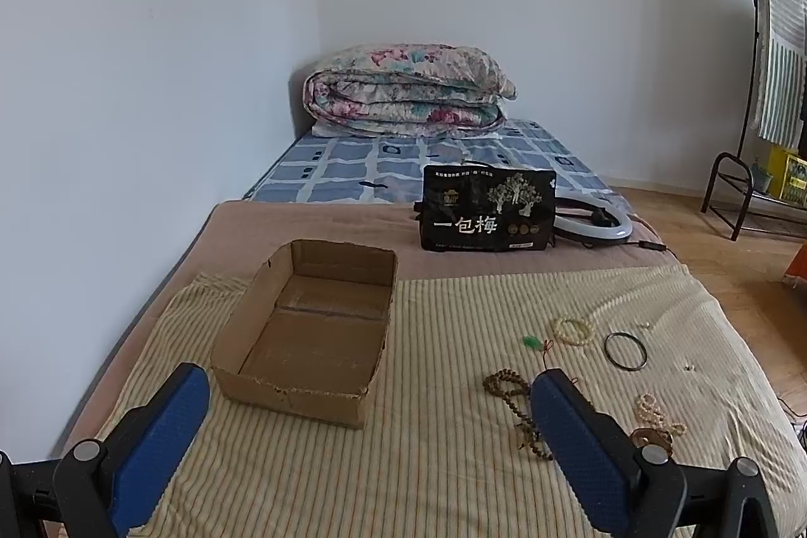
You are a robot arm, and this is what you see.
[request] Tell me the distance from the viewpoint to the cardboard box located at (302, 340).
[reply] ~48 cm.
[request] how wide would u say the cardboard box located at (302, 340) is
[reply] ~19 cm.
